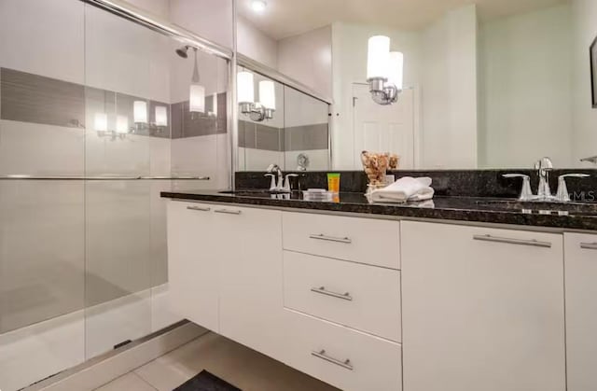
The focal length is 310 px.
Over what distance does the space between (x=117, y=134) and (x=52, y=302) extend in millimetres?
1209

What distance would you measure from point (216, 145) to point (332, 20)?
46.1 inches

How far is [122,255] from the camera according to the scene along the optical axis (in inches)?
93.3

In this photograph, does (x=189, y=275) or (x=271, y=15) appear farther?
(x=271, y=15)

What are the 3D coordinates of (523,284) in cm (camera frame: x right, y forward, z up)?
(54, 73, -21)

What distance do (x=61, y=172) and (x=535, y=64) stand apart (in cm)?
267

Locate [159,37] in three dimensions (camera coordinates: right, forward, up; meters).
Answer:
(-1.13, 2.50, 1.28)

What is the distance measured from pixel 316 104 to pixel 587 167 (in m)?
1.27

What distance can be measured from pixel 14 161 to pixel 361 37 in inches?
83.8

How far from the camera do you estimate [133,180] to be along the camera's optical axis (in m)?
2.42

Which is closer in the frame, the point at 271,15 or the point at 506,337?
the point at 506,337

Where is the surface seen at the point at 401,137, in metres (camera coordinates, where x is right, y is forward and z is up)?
(0.51, 1.52, 0.29)

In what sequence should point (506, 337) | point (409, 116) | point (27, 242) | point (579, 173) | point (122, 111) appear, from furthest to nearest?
point (122, 111)
point (27, 242)
point (409, 116)
point (579, 173)
point (506, 337)

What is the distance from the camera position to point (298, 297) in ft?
3.74

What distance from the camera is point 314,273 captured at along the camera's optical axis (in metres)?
1.10

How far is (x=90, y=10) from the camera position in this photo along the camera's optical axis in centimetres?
214

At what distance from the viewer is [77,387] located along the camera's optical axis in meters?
1.41

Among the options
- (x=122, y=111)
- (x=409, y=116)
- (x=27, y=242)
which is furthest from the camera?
(x=122, y=111)

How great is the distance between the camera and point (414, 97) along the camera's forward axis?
1479 millimetres

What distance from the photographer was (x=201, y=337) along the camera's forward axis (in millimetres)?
1935

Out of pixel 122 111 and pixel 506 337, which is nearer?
pixel 506 337

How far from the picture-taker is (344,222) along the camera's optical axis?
3.34 feet

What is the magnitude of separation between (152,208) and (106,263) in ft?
1.70
